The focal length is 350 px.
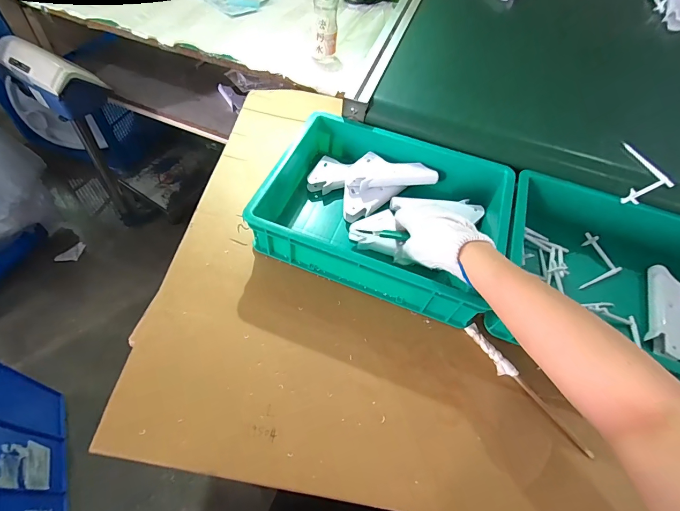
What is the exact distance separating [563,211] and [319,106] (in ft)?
1.590

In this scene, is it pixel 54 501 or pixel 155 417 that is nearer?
pixel 155 417

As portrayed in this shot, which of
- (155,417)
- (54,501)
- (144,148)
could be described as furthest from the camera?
(144,148)

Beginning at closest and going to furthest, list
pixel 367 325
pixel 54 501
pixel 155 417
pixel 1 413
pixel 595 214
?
pixel 155 417
pixel 367 325
pixel 595 214
pixel 1 413
pixel 54 501

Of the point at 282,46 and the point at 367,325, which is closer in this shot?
the point at 367,325

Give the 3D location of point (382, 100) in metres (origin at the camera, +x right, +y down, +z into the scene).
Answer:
(0.068, -0.256, 0.586)

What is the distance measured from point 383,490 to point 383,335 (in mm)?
174

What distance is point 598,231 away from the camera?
1.885ft

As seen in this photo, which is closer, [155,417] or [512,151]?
[155,417]

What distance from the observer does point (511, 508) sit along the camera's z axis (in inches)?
15.31

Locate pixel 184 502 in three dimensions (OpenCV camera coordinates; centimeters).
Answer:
(-43.5, 68.0, 97.0)

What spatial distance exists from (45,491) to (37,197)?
88.8cm

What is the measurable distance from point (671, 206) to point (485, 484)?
479mm

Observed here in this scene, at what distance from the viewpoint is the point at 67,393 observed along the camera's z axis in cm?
109.0

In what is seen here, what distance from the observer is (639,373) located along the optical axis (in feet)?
0.961

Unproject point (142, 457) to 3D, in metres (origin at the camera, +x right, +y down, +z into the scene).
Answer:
(-0.214, 0.216, 0.374)

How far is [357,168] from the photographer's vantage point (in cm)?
59.2

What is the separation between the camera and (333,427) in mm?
416

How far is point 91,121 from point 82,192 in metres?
0.361

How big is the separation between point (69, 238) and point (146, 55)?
754 millimetres

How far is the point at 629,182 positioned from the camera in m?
0.540

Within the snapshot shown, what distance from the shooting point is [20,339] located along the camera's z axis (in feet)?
3.734

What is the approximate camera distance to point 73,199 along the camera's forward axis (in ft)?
4.821
